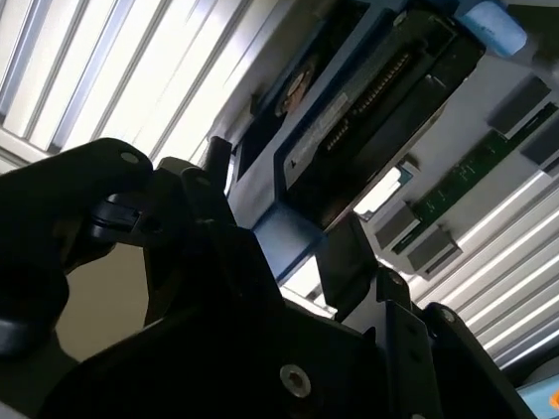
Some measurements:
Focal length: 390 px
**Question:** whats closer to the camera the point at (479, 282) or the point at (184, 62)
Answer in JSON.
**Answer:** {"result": "point at (184, 62)"}

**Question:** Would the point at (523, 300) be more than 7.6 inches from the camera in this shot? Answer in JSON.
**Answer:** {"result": true}

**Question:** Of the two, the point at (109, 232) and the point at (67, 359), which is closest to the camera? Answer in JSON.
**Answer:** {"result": "point at (67, 359)"}

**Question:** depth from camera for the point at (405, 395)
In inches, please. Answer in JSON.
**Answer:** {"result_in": 2.9}

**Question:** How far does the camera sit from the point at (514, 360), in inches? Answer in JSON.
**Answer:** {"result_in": 15.9}

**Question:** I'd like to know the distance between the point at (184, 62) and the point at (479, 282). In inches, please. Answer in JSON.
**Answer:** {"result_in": 11.9}

